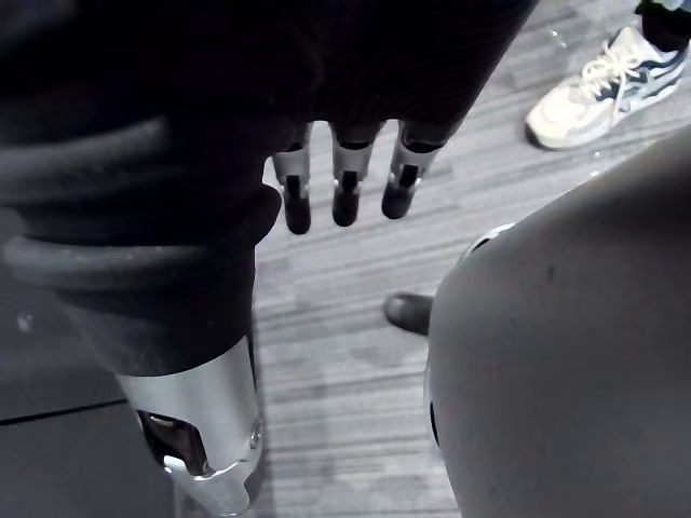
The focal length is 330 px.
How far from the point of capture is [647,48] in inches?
17.72

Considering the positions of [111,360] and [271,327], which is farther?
[271,327]

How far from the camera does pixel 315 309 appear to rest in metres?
0.653

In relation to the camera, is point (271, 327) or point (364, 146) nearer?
point (364, 146)

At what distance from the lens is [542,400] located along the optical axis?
0.105 m

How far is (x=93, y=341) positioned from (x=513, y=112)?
0.743 metres

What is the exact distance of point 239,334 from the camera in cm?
7.6

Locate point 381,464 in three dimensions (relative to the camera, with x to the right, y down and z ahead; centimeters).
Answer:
(7.7, 33.8, 56.8)

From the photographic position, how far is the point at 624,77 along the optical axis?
481 millimetres

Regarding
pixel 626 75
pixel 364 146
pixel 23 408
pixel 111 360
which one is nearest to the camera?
pixel 111 360

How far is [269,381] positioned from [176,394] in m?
0.626

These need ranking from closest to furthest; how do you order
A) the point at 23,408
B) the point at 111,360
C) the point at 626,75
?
the point at 111,360 → the point at 23,408 → the point at 626,75

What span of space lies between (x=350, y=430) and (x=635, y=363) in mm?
577

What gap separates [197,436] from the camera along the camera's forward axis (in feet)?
0.251

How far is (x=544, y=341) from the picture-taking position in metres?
0.107

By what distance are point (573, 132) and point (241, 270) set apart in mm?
677

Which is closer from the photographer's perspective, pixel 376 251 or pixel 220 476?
pixel 220 476

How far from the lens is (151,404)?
0.070 meters

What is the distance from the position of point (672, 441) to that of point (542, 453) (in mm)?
35

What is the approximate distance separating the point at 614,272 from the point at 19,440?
422 millimetres

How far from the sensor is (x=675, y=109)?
523 mm

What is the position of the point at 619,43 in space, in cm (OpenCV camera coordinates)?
(41.7, -33.7, 47.2)

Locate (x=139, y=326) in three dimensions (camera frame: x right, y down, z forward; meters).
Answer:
(-0.038, 0.011, 0.062)
